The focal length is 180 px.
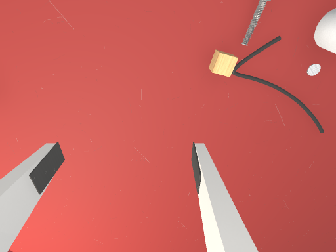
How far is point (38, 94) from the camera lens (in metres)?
0.317

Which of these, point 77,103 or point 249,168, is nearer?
point 77,103

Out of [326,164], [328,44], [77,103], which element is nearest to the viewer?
[328,44]

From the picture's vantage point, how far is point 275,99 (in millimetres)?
317

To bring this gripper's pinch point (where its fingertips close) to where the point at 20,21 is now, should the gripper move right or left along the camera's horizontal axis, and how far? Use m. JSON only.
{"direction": "left", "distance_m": 0.180}

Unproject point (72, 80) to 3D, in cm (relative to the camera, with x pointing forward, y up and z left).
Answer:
(30.4, 7.5, 16.0)

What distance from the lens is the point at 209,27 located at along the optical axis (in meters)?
0.261

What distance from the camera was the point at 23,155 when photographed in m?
0.390

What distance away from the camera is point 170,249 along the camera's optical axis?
594 mm

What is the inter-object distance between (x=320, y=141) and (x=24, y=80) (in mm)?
559

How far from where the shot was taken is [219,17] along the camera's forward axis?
0.254 metres

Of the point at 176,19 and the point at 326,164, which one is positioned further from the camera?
the point at 326,164

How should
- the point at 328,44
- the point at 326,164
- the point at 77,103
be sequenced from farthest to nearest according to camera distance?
the point at 326,164, the point at 77,103, the point at 328,44

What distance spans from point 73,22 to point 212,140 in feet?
1.002

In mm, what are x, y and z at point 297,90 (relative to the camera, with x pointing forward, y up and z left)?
(309, 60, -220)

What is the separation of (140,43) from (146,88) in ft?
0.229

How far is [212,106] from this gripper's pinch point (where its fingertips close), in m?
0.225

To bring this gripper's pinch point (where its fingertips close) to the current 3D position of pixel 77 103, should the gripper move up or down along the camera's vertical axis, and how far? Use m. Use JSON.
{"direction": "up", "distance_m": 0.060}

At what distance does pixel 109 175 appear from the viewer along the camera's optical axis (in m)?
0.420

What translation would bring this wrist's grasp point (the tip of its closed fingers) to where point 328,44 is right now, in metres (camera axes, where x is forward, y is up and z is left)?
(0.103, 0.128, -0.244)

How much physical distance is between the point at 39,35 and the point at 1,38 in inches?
2.36

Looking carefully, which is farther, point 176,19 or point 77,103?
point 77,103

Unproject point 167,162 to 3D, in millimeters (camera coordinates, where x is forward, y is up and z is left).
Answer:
(397, -80, 1)

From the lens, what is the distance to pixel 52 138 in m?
0.367

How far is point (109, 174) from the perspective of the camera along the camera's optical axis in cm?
41.8

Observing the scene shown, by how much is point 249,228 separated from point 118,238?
39.2cm

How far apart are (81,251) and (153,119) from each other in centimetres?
57.6
